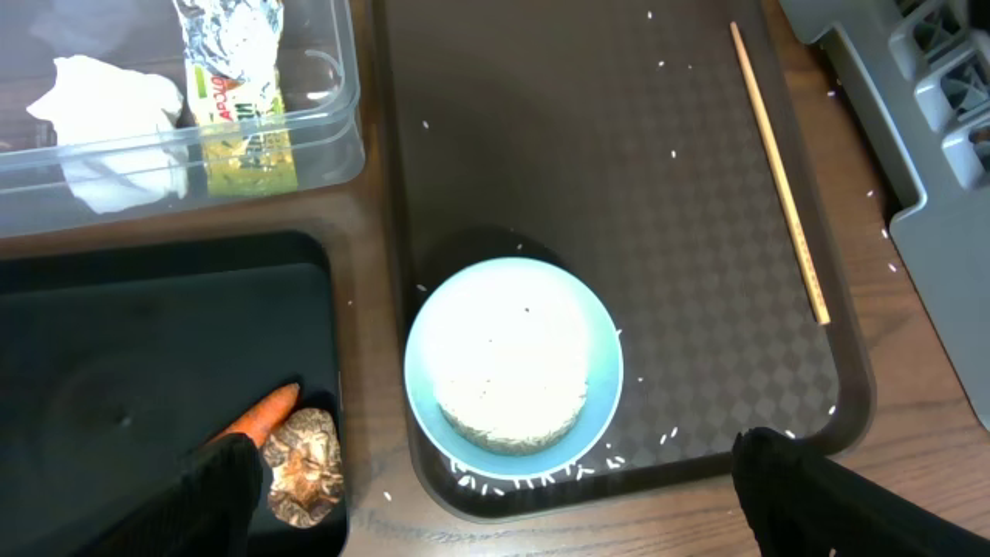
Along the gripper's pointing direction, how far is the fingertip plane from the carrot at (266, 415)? approx. 14.8 centimeters
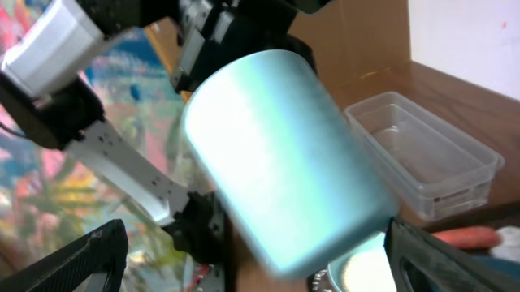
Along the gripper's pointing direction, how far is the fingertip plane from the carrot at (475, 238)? approx. 22.2 centimeters
